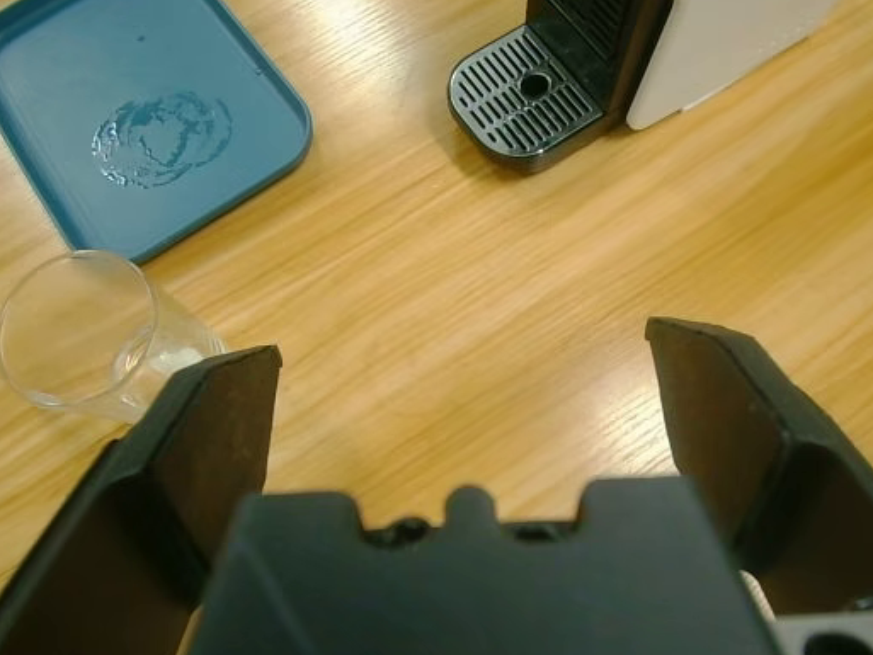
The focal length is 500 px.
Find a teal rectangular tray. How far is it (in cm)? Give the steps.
Location: (140, 91)
Opposite edges: (22, 168), (245, 30)
Span in the image = sqrt((245 - 22)**2 + (168 - 30)**2) = 262 px
True span ~ 17.2 cm
Depth = focal length * true span / span in the image = 500 * 17.2 / 262 = 32.8 cm
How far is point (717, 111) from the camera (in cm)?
34.2
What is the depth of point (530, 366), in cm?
30.1
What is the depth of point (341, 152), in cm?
33.4
